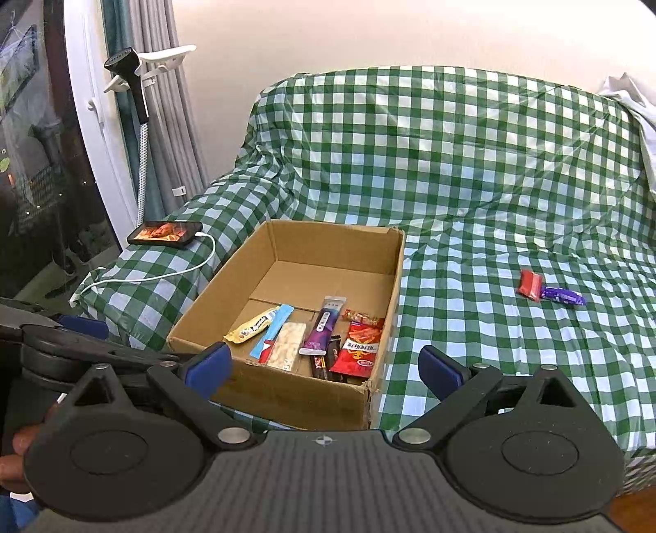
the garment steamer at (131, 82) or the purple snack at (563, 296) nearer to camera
I'd say the purple snack.
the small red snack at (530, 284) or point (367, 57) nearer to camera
I'd say the small red snack at (530, 284).
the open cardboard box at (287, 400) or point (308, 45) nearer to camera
I'd say the open cardboard box at (287, 400).
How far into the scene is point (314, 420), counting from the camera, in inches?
Estimated at 14.4 in.
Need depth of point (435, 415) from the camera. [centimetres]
Approximately 6.4 cm.
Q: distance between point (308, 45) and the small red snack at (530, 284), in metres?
My estimate is 0.925 m.
